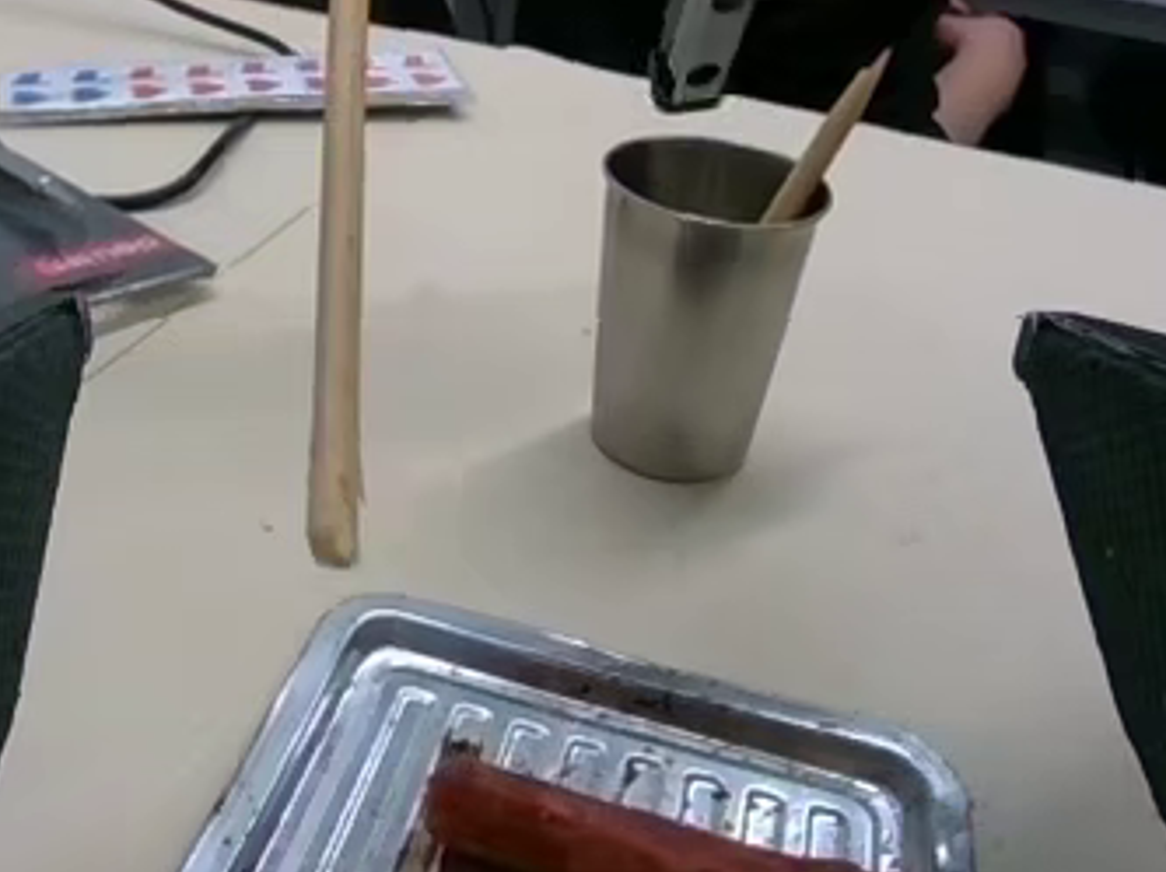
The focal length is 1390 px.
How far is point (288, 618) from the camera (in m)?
0.34
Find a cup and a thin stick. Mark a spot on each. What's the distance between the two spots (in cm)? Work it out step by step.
Cup: at (698, 281), depth ≈ 38.8 cm
Thin stick: at (793, 201), depth ≈ 38.0 cm
Offset across the image ≈ 3.3 cm
Depth offset = 38.8 − 38.0 = 0.8 cm
Total distance = √(offset across the image² + depth offset²) = √(3.3² + 0.8²) = 3.4 cm
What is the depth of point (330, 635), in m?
0.33
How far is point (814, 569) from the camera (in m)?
0.38
